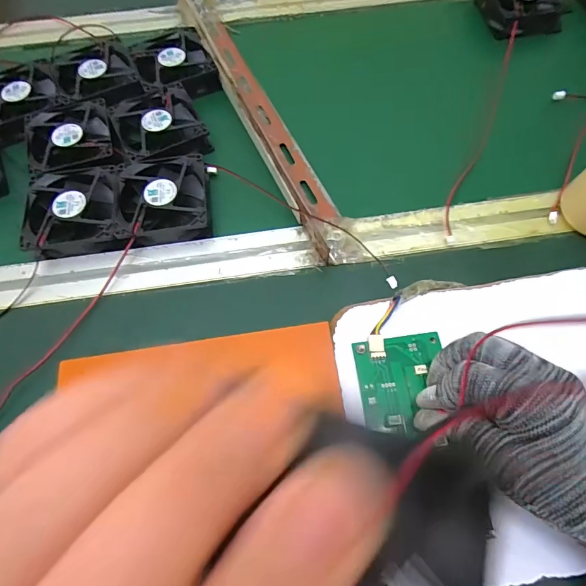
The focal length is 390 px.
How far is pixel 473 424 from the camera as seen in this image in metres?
0.238

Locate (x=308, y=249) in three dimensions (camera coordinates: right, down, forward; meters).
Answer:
(0.014, -0.038, 0.346)

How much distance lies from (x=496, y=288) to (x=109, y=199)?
0.336m

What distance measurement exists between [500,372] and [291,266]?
18.4cm

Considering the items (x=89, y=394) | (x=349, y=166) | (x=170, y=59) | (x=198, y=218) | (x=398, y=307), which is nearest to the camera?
(x=89, y=394)

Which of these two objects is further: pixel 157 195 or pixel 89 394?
pixel 157 195

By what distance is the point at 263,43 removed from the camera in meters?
0.494

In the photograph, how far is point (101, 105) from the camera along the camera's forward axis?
1.309 ft

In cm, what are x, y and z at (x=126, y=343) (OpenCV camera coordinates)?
(-14.3, 4.3, 33.8)

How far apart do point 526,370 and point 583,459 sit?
4.9 cm

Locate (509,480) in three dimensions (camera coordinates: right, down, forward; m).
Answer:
(0.119, 0.102, 0.212)

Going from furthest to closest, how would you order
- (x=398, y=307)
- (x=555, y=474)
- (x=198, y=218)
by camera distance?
(x=198, y=218) → (x=398, y=307) → (x=555, y=474)

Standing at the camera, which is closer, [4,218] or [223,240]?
[223,240]

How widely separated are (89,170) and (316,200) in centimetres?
21.2

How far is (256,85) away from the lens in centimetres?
43.0

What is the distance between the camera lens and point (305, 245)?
351 mm

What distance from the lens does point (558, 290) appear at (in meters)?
0.300

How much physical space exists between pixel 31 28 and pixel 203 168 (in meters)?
0.325

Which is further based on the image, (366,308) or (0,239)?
(0,239)

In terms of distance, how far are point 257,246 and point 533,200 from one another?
257 mm

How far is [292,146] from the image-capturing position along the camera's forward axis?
394mm

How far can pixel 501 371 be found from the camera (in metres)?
0.220

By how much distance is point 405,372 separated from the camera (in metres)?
0.283
